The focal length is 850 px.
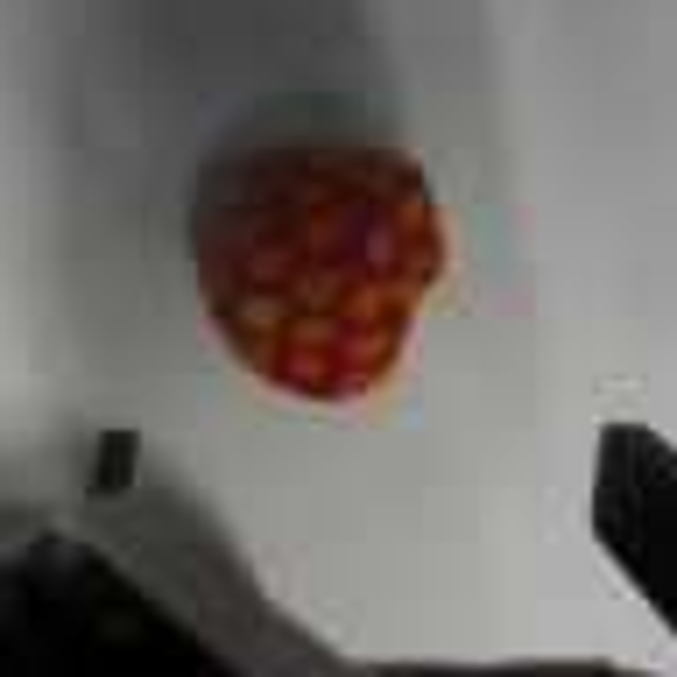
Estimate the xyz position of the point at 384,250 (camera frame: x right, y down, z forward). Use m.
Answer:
(0.011, -0.023, 0.222)

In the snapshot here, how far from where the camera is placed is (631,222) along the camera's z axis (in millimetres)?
290

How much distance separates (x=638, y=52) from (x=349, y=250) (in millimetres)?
122

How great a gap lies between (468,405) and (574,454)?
0.04 m

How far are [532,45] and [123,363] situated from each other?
0.522 feet

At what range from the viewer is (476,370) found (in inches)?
11.59

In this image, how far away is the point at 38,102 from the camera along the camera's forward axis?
0.24 metres

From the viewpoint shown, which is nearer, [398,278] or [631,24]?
[398,278]

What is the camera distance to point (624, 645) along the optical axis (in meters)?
0.34

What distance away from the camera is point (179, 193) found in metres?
0.26

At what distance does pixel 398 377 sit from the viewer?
290mm

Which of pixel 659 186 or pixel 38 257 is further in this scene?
pixel 659 186

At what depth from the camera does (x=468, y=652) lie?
327 mm

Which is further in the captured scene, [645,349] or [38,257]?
[645,349]

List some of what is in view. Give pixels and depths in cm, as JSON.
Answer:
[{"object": "ball", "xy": [320, 271], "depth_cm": 21.9}]

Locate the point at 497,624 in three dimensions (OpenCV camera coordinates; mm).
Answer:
(56, 104, 325)

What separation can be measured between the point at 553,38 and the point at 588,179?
4.5 cm

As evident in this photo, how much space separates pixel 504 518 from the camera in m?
0.31
